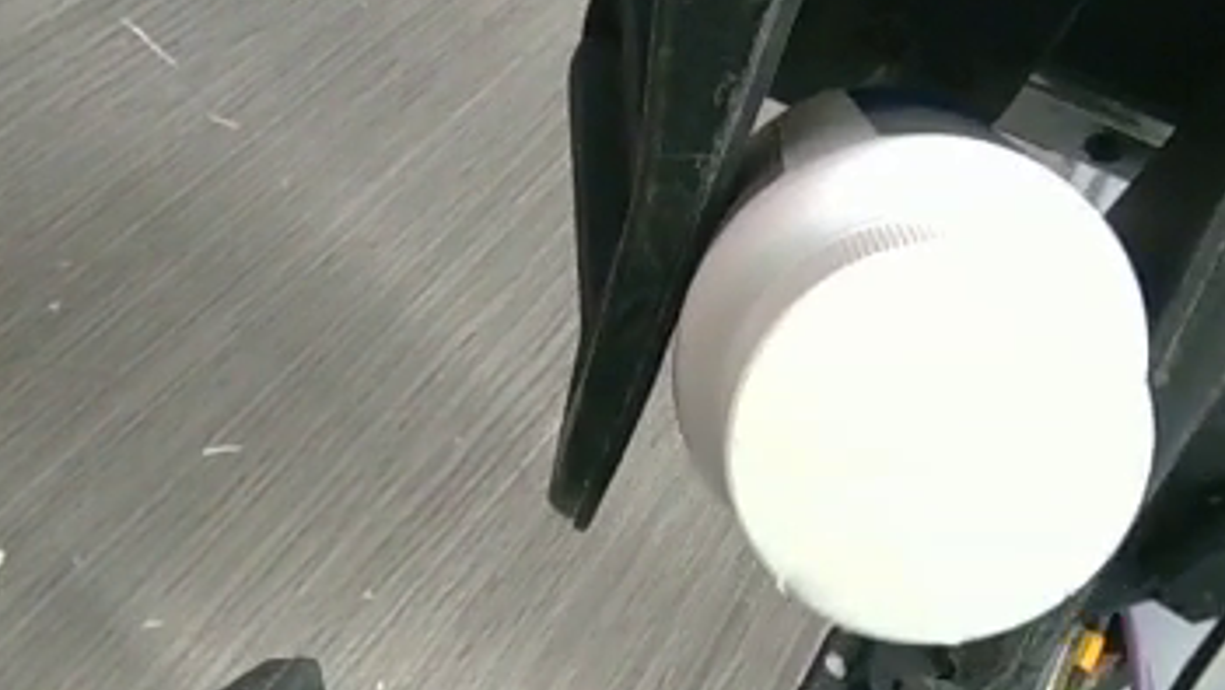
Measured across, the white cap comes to 43 mm.
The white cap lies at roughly 121 mm from the camera.
